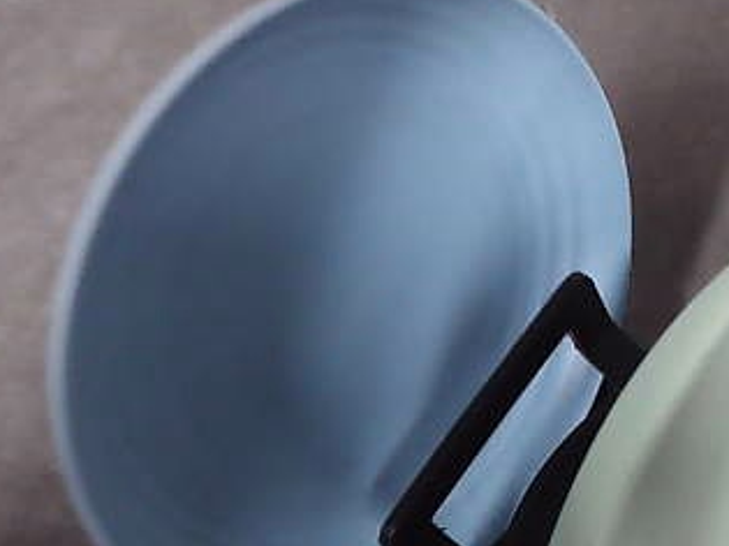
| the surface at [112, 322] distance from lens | 26.5 centimeters |
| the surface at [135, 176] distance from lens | 25.6 centimeters |
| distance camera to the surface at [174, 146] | 26.5 centimeters |
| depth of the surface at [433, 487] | 31.1 centimeters |
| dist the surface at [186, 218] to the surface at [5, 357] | 27.2 centimeters |
